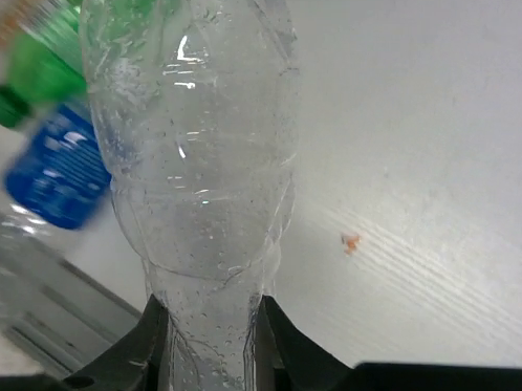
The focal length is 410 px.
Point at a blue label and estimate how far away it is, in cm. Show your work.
Location: (61, 178)
Edge pixels: (30, 143), (102, 199)
Apparent size = sqrt((102 - 30)^2 + (199 - 143)^2) = 91 px
Real size ≈ 5.5 cm
Depth = focal length * real size / apparent size = 410 * 5.5 / 91 = 24.8 cm
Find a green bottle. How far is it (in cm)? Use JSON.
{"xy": [44, 73], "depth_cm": 27.5}
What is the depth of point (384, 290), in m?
0.261
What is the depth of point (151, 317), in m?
0.118
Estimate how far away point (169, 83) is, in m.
0.183
